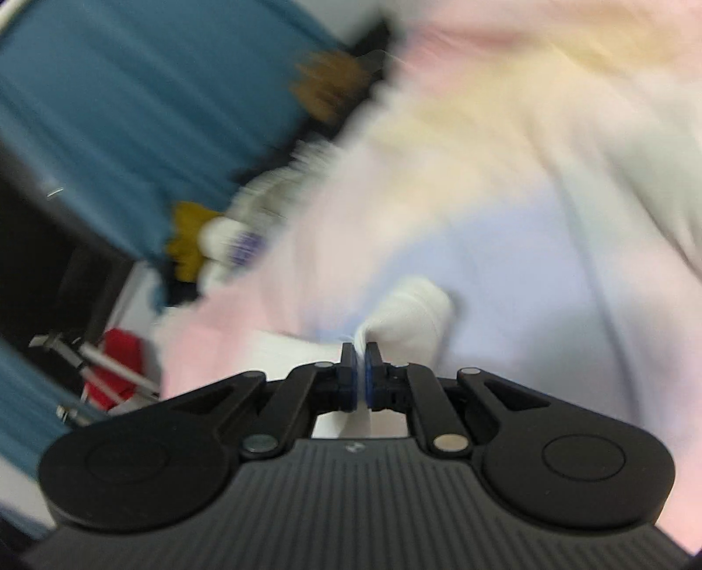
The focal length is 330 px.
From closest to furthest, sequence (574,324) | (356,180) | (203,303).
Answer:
(574,324) < (356,180) < (203,303)

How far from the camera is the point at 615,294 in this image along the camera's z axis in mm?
128

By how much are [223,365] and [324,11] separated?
158.8 cm

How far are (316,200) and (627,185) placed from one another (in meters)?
0.357

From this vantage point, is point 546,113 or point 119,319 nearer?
point 546,113

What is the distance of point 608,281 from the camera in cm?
13.3

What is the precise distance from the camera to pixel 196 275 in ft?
3.196

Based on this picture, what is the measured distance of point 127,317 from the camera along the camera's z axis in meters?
1.241

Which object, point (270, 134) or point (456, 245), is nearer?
point (456, 245)

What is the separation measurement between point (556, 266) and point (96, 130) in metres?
1.596

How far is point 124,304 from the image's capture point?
1228 mm

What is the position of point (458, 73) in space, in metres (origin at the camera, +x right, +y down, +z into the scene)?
(0.121, -0.242, 0.326)

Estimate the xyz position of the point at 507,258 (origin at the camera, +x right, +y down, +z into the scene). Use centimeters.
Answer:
(9.4, -1.0, 19.1)

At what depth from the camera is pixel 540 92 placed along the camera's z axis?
0.677 ft

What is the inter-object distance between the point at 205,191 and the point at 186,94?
0.460 meters

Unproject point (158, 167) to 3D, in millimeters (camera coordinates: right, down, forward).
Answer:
(-846, -455, 1145)

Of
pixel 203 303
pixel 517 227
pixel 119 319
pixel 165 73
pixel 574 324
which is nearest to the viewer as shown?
pixel 574 324

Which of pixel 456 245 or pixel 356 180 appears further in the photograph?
pixel 356 180

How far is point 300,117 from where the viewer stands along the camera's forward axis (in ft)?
4.475

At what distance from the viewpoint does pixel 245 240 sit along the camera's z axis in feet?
2.932

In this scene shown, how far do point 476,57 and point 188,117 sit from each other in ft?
4.193

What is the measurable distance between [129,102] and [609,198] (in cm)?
158.2

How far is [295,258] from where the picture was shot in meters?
0.372
